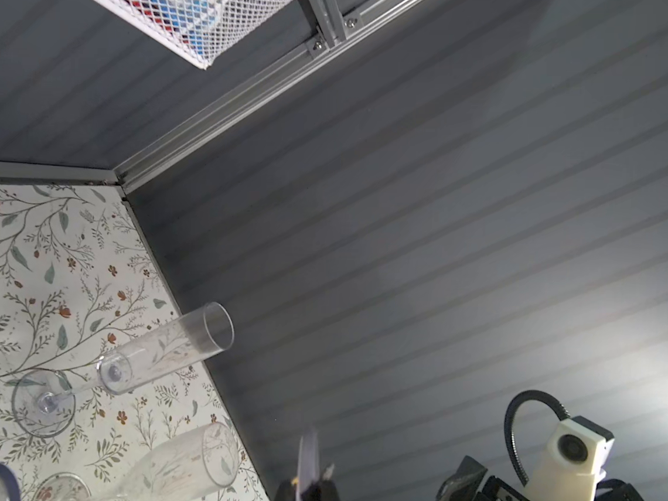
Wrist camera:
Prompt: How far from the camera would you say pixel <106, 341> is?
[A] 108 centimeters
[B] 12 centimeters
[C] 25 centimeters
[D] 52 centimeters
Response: D

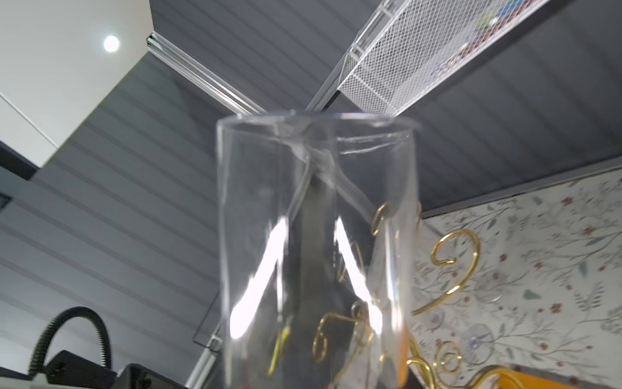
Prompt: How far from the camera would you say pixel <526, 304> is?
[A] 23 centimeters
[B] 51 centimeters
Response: B

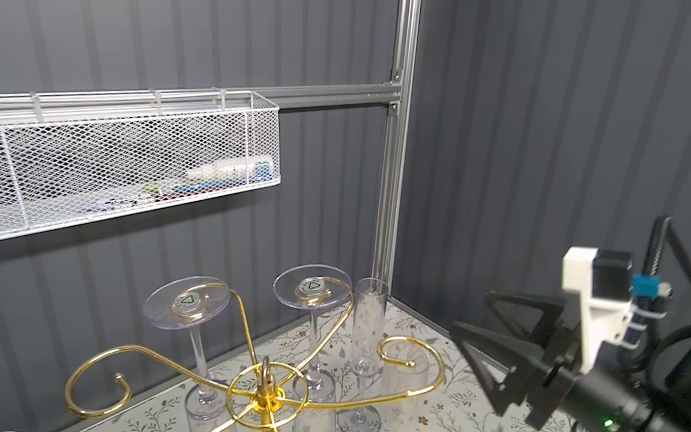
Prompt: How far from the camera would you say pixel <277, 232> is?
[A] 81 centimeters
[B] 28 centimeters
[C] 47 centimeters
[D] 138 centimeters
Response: A

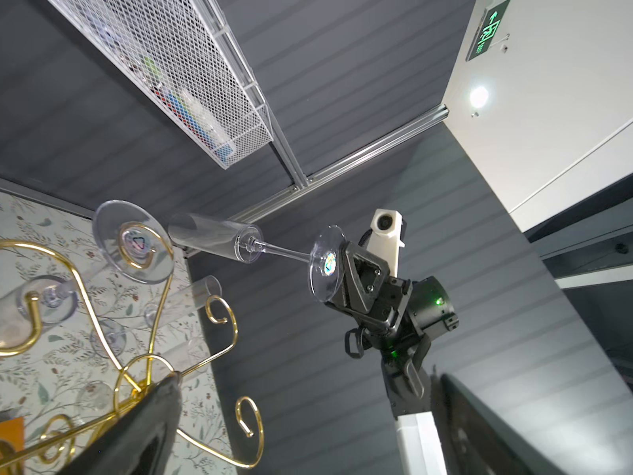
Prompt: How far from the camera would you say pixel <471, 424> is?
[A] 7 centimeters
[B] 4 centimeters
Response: A

